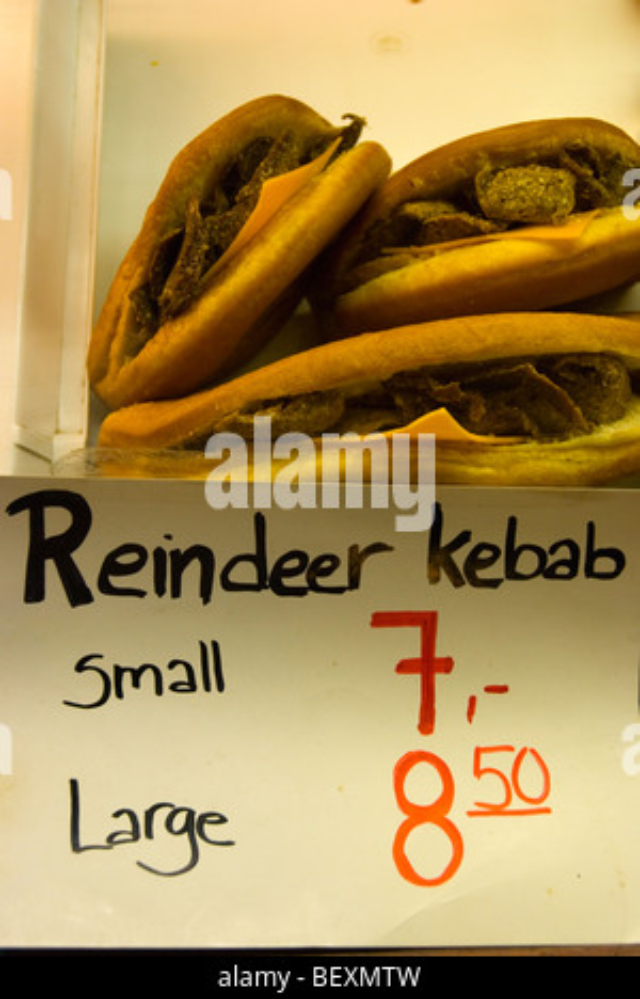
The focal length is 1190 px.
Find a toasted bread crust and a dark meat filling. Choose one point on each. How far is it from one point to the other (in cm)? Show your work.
Toasted bread crust: at (235, 280), depth ≈ 50.2 cm
Dark meat filling: at (466, 398), depth ≈ 48.6 cm
Offset across the image ≈ 10.8 cm
Depth offset = 50.2 - 48.6 = 1.6 cm
Total distance = √(offset across the image² + depth offset²) = √(10.8² + 1.6²) = 10.9 cm
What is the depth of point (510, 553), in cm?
50.9
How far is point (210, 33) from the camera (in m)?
0.644
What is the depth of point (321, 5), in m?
0.649
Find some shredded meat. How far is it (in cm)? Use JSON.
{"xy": [220, 223], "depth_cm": 51.8}
